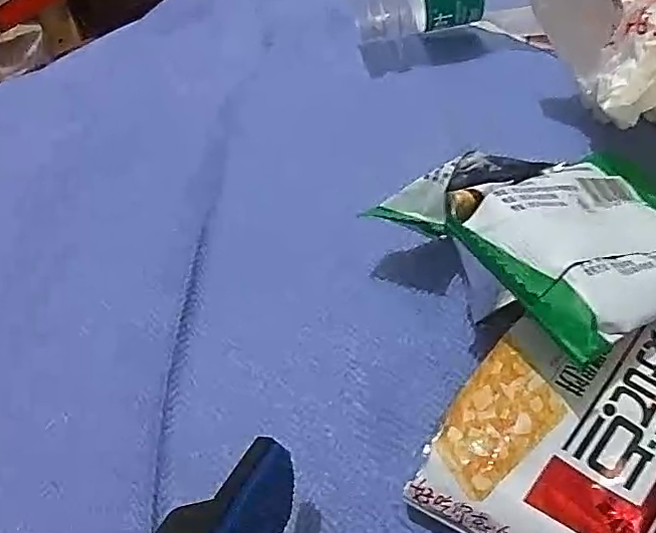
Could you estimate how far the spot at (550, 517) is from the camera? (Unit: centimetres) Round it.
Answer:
10 cm
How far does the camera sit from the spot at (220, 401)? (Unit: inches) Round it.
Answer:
6 in
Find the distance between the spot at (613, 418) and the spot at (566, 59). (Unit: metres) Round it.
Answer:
0.14 m
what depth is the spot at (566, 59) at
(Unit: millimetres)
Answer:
194 mm
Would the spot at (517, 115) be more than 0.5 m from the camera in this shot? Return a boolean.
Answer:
false
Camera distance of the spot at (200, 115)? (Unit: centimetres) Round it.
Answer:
27 cm
